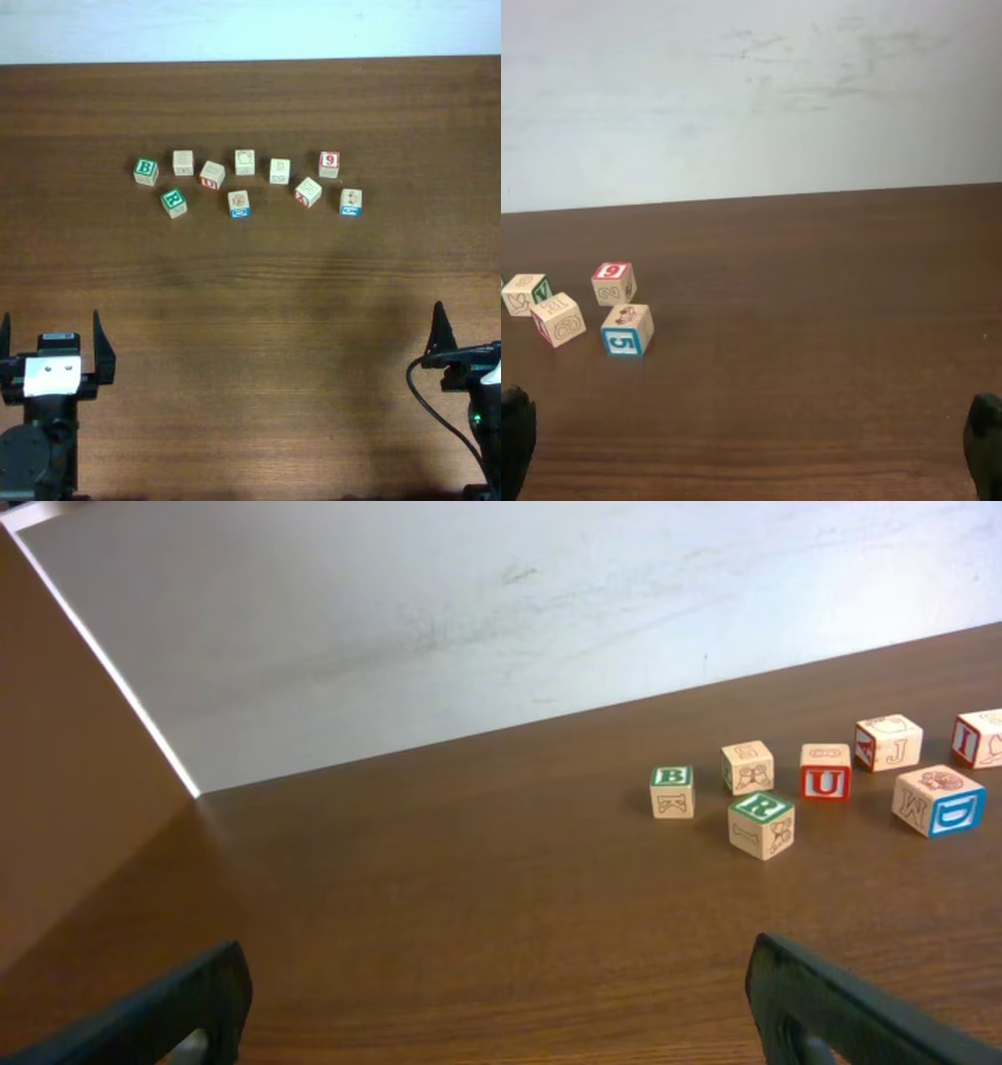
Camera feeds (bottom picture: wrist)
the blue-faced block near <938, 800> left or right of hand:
Right
